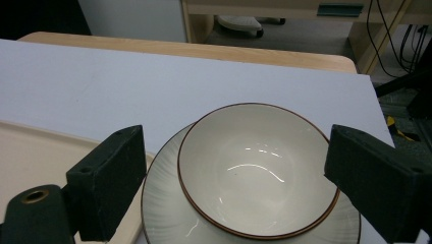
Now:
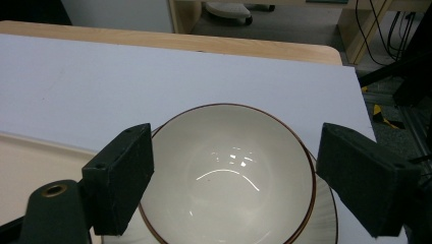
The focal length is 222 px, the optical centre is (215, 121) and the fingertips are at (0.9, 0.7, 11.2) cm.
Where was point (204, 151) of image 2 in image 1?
[231, 147]
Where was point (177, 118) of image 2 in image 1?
[210, 115]
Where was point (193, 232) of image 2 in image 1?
[223, 218]
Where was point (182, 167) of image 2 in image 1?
[213, 160]
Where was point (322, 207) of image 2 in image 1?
[344, 201]
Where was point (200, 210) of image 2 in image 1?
[228, 200]
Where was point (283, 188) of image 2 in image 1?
[308, 180]
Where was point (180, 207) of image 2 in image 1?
[211, 195]
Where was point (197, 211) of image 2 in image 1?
[226, 201]
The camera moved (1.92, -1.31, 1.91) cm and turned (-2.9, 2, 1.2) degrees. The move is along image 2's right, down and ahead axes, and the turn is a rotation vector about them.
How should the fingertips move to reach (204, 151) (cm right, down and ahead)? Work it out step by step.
In image 1: (231, 147)
Lens distortion: small
Corrected for the turn = (231, 147) rotated by (2.9, -2, -1.2) degrees = (224, 135)
Parallax in x = 224 - 204 = 20 px
Pixels from centre = 224 - 215 = 9 px
Depth = (focal length × move right - pixels from centre × move ahead) / parallax = (222 × 1.92 - 9 × 1.91) / 20 = (426.24 - 17.19) / 20 = 409.05 / 20 = 20.5 cm
Right of the camera = (x - centre x) × depth / focal length = (204 - 215) × 20.5 / 222 = -1.0 cm
Down from the camera = (y - centre y) × depth / focal length = (151 - 121) × 20.5 / 222 = 2.8 cm
From the fingertips = (right, down, depth) - fingertips = (-1.0, 2.8, 20.5) - (0.9, 0.7, 11.2) = (-1.9, 2.1, 9.3) cm
Would closing now pinch that exact spot? no
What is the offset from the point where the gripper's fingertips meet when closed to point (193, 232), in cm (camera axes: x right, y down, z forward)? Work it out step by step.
In image 1: (223, 218)
Lens distortion: small
Corrected for the turn = (223, 218) rotated by (2.9, -2, -1.2) degrees = (217, 205)
Parallax in y = 205 - 232 = -27 px
Pixels from centre = 205 - 121 = 84 px
Depth = (focal length × move down - pixels from centre × move ahead) / parallax = (222 × (-1.31) - 84 × 1.91) / (-27) = (-290.82 - 160.44) / (-27) = -451.26 / (-27) = 16.7 cm
Right of the camera = (x - centre x) × depth / focal length = (193 - 215) × 16.7 / 222 = -1.7 cm
Down from the camera = (y - centre y) × depth / focal length = (232 - 121) × 16.7 / 222 = 8.3 cm
From the fingertips = (right, down, depth) - fingertips = (-1.7, 8.3, 16.7) - (0.9, 0.7, 11.2) = (-2.6, 7.6, 5.5) cm
Would closing now pinch that exact spot? no
